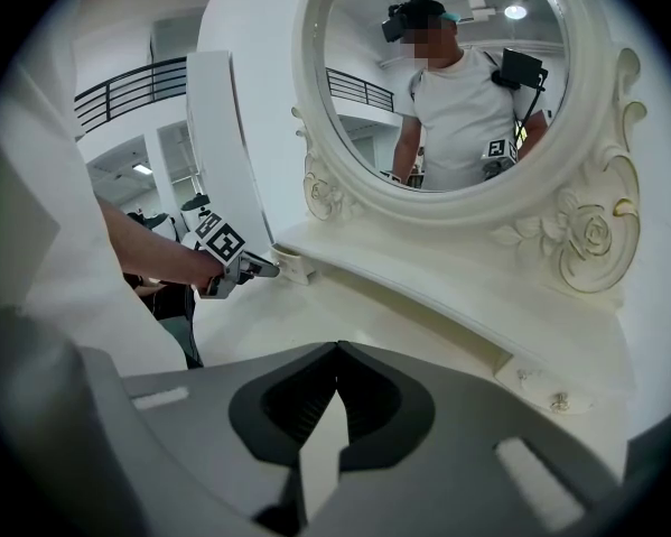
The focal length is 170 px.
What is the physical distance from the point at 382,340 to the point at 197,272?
361 mm

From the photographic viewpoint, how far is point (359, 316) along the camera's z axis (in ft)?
1.018

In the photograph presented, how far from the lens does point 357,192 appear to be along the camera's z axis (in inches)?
12.65

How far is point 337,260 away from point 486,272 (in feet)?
0.826

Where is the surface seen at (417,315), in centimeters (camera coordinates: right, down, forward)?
(14.8, 8.6, 28.3)

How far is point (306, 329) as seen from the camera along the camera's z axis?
0.307m

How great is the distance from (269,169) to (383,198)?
2.323 ft

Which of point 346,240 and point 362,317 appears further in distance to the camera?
point 346,240

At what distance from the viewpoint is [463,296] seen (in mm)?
190

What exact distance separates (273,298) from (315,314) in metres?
0.125

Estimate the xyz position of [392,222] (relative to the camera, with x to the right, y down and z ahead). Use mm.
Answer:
(109, -88, 306)

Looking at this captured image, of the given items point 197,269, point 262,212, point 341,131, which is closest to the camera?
point 197,269

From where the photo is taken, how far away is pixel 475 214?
187 mm

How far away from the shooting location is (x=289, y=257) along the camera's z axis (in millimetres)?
412

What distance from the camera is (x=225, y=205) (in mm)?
879

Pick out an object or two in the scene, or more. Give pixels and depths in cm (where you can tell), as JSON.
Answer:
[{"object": "knob", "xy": [559, 400]}, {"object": "drawer", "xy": [295, 262], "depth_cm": 40.9}, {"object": "oval mirror", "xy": [439, 82]}]

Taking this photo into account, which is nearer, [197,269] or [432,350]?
[432,350]

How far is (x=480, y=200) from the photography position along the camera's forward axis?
175 millimetres
